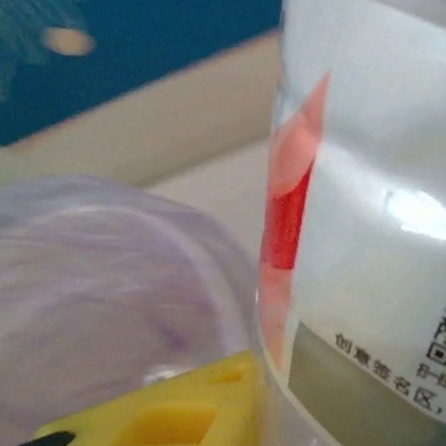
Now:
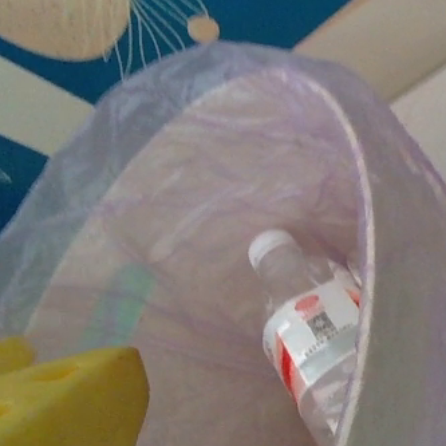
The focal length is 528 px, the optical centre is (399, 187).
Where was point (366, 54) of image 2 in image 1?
[242, 95]
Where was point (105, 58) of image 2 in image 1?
out of view
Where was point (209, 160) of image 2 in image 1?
[108, 251]
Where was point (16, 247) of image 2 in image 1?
out of view
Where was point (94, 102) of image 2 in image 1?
out of view
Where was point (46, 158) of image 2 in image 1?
out of view
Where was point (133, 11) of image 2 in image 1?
out of view
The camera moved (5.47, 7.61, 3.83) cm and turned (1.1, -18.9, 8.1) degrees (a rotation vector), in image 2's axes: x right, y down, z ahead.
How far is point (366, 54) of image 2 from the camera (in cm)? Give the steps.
In image 1: (242, 95)
Lens distortion: small
With the camera's turn undone = (242, 95) rotated by (-1.1, 18.9, -8.1) degrees = (410, 119)
Parallax in y = 119 - 54 = 65 px
Pixels from centre = 119 - 187 = -68 px
Depth = (focal length * move down - pixels from centre * move ahead) / parallax = (528 * 7.61 - (-68) * 3.83) / 65 = (4018.08 - (-260.44)) / 65 = 4278.52 / 65 = 65.8 cm
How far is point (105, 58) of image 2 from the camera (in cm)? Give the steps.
In image 1: out of view, so can't triangulate
Depth ~ 60.6 cm
